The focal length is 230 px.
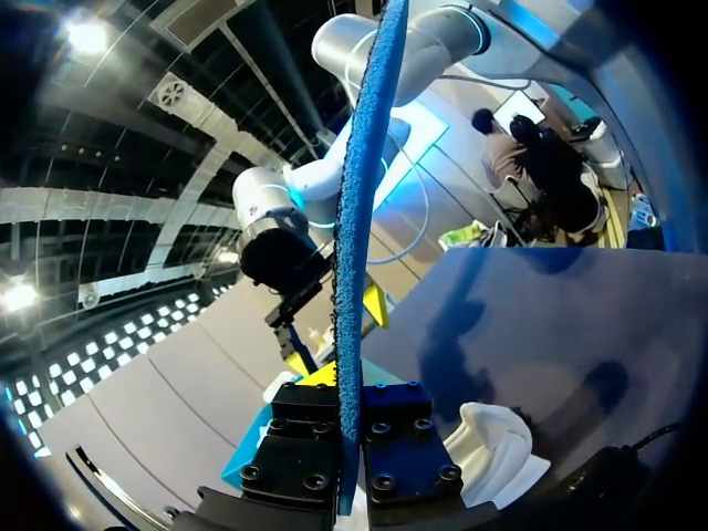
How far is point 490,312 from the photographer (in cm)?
40.2

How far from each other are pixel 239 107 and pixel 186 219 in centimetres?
309.1

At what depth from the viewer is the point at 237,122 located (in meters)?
4.07

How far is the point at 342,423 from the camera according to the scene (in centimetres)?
6.7

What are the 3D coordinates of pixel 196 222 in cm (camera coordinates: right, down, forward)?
(-423.9, -131.2, 527.4)

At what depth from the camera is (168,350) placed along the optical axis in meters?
1.66

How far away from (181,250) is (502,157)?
7.31 meters

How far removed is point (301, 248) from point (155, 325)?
6406 mm

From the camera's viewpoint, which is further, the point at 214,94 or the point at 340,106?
the point at 340,106

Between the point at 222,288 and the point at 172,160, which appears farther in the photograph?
the point at 222,288

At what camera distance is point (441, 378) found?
378 millimetres

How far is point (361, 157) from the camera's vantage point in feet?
0.17

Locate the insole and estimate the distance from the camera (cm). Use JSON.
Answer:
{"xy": [357, 209], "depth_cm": 5.5}

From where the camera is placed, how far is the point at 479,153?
1.74 m

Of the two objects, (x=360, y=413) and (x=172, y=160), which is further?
(x=172, y=160)

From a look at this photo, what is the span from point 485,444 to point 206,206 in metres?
6.70

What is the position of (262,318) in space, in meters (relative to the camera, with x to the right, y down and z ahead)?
(-1.053, 0.555, 2.590)

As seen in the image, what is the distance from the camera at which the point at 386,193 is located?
1848 mm
